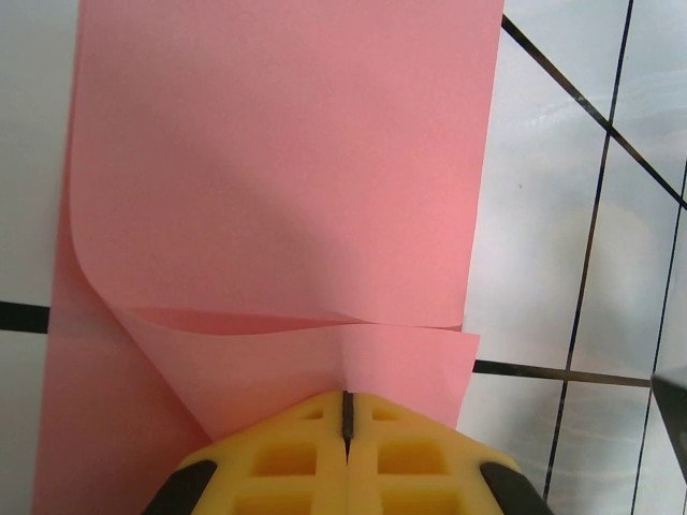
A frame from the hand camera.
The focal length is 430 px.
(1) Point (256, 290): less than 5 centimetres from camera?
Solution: No.
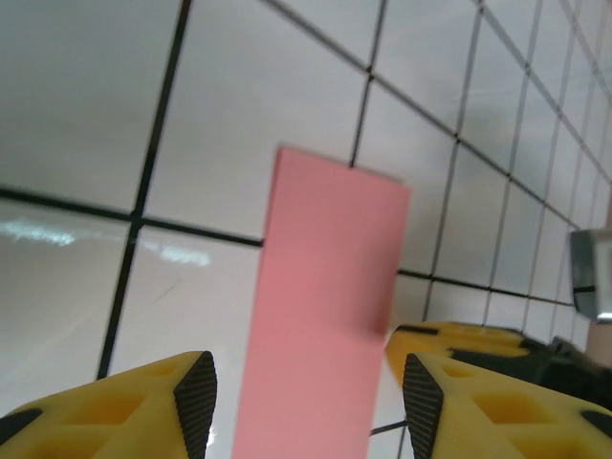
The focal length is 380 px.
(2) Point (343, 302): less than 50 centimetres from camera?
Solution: Yes.
